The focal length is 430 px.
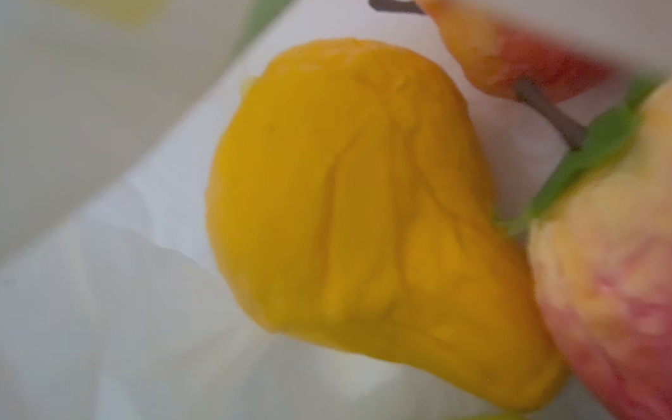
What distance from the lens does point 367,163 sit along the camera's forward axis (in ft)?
0.28

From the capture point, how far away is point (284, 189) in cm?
8.6

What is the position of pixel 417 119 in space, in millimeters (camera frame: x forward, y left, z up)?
(86, -17, 17)

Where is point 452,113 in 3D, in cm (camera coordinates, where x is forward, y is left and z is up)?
(8.8, -2.6, 1.9)

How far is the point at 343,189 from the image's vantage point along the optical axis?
0.276ft

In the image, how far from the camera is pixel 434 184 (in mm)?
84

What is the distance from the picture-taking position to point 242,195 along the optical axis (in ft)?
0.29

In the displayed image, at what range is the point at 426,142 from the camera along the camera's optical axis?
0.09 m

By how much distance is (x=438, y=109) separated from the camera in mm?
87

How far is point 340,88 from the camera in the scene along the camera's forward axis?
0.09 m

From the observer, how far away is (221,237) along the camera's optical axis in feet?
0.30

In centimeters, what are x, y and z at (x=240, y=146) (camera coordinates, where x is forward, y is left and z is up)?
(9.1, 1.7, 1.2)
